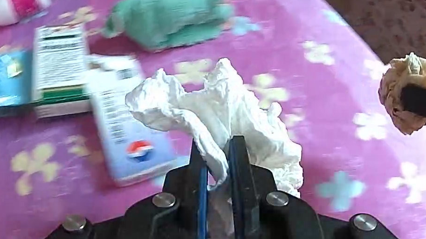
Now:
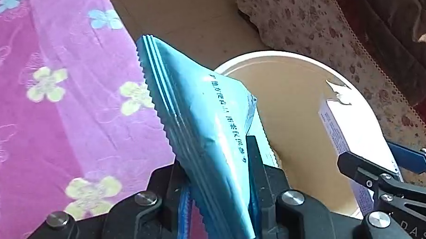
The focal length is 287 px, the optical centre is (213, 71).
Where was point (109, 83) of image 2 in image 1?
[358, 59]
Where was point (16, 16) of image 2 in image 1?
[262, 0]
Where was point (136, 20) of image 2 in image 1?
hidden
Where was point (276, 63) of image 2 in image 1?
hidden
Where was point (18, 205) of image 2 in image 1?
[326, 129]
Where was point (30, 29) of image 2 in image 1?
[282, 13]
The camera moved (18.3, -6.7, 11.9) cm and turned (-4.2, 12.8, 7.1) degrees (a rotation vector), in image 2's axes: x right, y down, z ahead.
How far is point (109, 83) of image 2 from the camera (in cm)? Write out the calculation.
In image 1: (358, 59)
Lens distortion: too large to triangulate
Depth ≈ 22.5 cm
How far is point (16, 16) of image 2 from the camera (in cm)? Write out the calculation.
In image 1: (262, 0)
Lens distortion: too large to triangulate
Depth ≈ 25.5 cm
